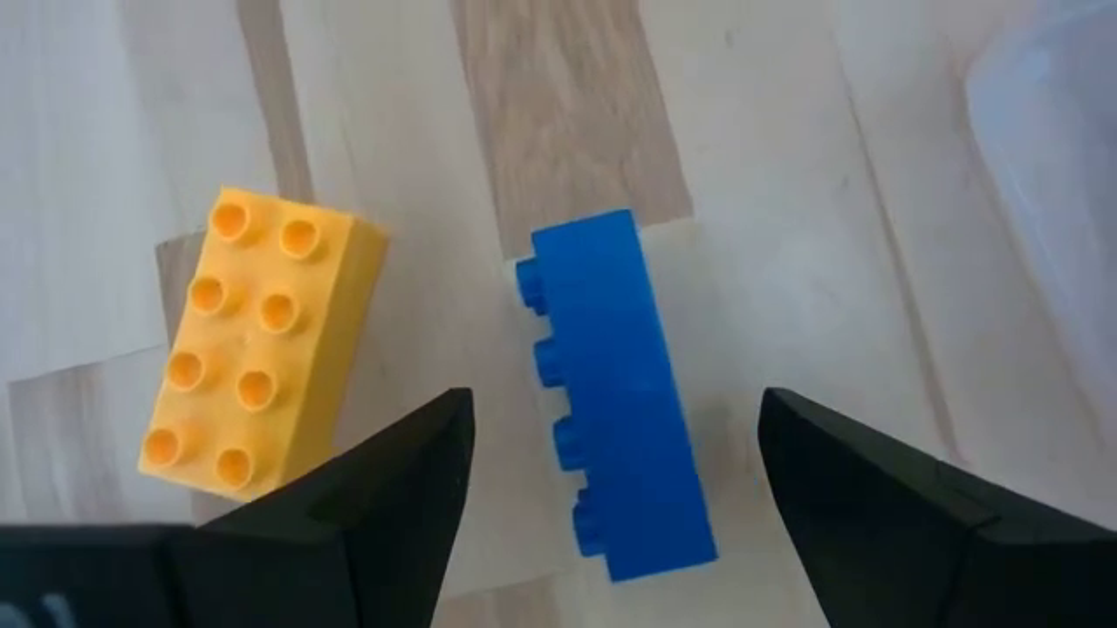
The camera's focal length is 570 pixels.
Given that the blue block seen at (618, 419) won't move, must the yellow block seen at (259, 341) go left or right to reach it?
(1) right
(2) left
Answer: (1)
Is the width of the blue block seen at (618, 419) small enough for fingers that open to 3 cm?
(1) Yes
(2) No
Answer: (1)
